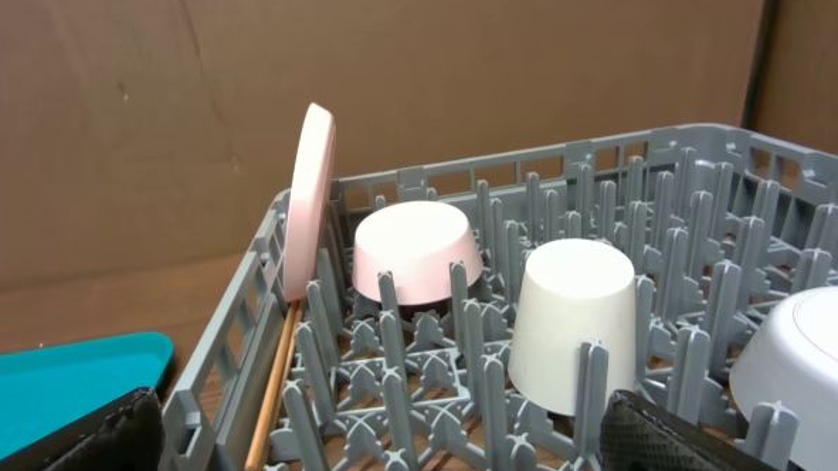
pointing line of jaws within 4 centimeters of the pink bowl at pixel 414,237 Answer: no
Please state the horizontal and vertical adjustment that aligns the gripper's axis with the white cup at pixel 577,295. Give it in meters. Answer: In the tool frame, pointing the fingers straight at the white cup at pixel 577,295 calls for a shift of 0.102 meters to the right and 0.052 meters down.
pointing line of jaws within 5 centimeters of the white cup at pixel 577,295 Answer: no
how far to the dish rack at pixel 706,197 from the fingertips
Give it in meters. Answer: That's about 0.445 meters.
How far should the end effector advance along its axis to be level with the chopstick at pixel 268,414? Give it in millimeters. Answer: Roughly 156 millimeters ahead of the tips.
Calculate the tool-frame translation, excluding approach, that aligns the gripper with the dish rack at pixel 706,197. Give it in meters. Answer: Go 0.296 meters to the right and 0.062 meters down.
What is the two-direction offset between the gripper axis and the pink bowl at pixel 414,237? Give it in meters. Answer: To line the gripper up with the pink bowl at pixel 414,237 in its own frame, it should move 0.026 meters to the right and 0.080 meters down.
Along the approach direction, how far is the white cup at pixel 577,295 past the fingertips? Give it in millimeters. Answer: About 135 millimeters, forward only.
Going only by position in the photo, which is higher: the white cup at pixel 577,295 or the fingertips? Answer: The white cup at pixel 577,295 is higher in the photo.
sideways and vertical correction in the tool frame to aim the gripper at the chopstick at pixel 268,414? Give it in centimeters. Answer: The in-plane displacement from the gripper axis to the chopstick at pixel 268,414 amounts to 7.4 centimeters to the left and 15.6 centimeters down.
